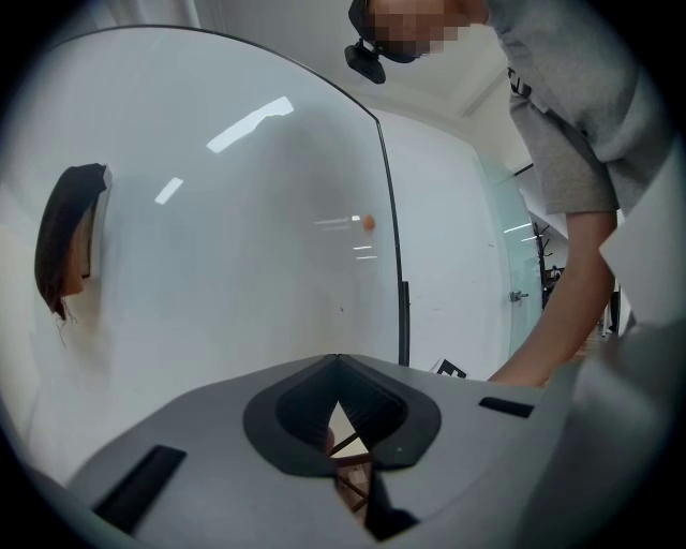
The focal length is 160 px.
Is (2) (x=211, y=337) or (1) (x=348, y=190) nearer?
(2) (x=211, y=337)

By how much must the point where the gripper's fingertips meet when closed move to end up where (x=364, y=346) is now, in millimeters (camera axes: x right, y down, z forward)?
(36, 88, 190)

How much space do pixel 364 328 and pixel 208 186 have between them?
0.33 meters

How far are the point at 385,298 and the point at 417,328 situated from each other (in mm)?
632

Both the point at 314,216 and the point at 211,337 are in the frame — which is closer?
the point at 211,337

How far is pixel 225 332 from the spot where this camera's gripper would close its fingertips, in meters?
0.14

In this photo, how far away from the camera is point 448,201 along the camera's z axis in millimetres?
974

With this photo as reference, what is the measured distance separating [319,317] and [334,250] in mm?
112

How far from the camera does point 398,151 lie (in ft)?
3.05

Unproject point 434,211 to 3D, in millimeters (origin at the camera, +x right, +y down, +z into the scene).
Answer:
(601, -414, 934)

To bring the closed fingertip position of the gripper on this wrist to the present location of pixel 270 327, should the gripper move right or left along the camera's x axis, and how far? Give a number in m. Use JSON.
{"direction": "left", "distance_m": 0.098}

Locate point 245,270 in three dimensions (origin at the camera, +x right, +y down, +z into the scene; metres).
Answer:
(-0.113, -0.005, 0.173)

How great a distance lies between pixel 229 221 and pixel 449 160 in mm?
1618

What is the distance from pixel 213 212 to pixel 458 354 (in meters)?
1.33

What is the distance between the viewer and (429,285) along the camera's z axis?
87.8 centimetres

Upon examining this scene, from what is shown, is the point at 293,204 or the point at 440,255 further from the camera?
the point at 440,255

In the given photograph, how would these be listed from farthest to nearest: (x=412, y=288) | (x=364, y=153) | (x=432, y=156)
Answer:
(x=432, y=156), (x=412, y=288), (x=364, y=153)

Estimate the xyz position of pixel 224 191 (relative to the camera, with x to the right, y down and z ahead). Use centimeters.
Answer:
(-14.3, -10.1, 15.7)

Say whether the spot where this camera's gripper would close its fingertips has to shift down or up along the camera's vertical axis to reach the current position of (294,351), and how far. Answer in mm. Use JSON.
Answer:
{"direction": "down", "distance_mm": 51}

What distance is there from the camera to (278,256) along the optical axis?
7.92 inches

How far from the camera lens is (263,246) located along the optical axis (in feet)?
0.62

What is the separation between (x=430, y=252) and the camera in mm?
899

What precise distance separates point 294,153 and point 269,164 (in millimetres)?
56

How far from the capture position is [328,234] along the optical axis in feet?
0.86

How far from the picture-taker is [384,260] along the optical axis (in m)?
0.36

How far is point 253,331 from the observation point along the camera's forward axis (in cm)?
17.3

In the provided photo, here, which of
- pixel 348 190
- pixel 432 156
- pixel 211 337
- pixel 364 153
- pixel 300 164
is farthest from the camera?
pixel 432 156
